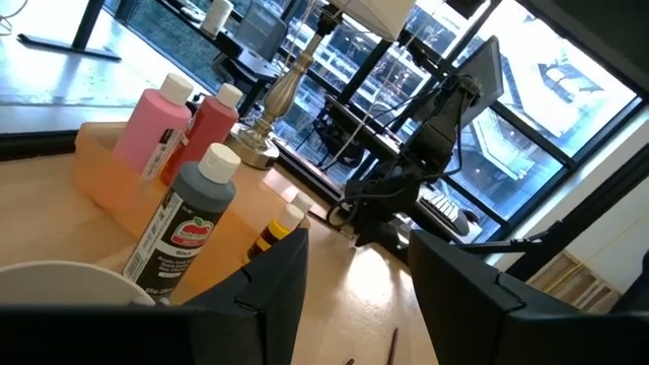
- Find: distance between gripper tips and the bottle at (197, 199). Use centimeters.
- 18.6 cm.
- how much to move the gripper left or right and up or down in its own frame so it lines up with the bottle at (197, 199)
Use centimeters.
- 11.3 cm to the left and 4.2 cm down.
